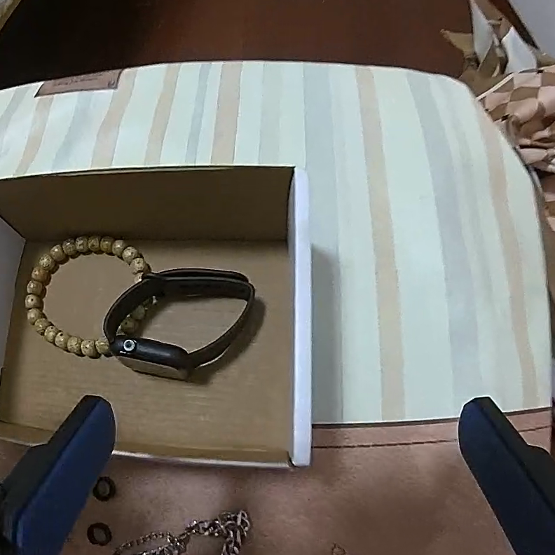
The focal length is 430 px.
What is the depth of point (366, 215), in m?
0.245
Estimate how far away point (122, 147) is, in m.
0.261
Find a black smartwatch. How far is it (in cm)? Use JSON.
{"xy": [146, 354], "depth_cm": 18.4}
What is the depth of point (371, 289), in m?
0.230
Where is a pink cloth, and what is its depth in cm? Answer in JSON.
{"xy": [392, 494], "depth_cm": 19.3}
